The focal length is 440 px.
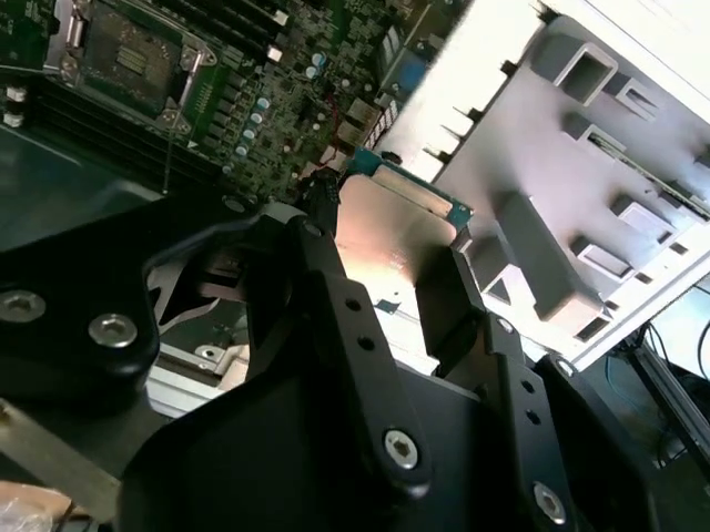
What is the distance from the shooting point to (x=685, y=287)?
0.43 meters

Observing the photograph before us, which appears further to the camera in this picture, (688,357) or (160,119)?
(688,357)

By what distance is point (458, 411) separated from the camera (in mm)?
87

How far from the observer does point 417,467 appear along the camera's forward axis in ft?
0.21

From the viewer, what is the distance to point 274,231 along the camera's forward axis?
0.12 metres

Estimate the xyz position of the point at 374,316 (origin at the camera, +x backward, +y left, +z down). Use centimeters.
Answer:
(-9.0, -0.4, 1.1)

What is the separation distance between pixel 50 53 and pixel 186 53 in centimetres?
8.8

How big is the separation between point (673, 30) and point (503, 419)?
342 mm

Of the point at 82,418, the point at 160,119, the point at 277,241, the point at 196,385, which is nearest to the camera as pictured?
the point at 82,418

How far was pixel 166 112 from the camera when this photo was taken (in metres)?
0.32

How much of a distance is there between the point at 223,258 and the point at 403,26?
0.587 ft

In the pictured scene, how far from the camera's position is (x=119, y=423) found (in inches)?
2.56

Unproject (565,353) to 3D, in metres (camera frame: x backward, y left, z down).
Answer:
(-0.482, -0.233, 0.100)

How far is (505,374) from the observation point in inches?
3.82

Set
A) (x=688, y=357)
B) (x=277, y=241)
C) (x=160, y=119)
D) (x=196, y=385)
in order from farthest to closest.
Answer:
(x=688, y=357)
(x=160, y=119)
(x=196, y=385)
(x=277, y=241)

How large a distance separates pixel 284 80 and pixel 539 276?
8.65 inches

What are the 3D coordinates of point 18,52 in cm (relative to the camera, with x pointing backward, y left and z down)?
(-30.0, 23.2, -14.5)

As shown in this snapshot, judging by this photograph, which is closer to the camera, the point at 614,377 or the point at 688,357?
the point at 688,357

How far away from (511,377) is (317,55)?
260mm

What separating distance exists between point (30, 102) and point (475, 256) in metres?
0.37

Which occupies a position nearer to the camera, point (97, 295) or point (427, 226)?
point (97, 295)

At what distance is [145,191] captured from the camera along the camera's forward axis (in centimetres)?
35.6

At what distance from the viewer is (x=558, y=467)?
3.07 inches
